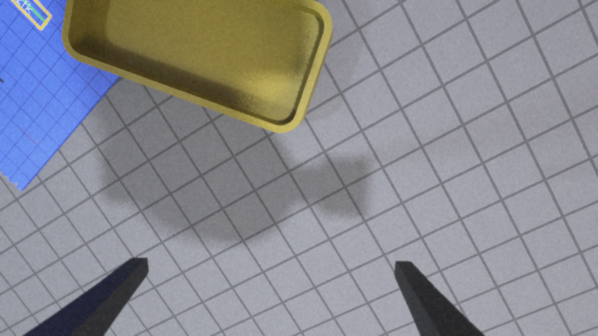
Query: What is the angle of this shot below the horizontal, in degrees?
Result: 76 deg
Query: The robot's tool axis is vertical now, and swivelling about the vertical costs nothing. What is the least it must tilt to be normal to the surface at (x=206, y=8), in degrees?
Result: 0 deg
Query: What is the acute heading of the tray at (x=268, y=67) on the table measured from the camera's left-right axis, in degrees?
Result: 19 deg
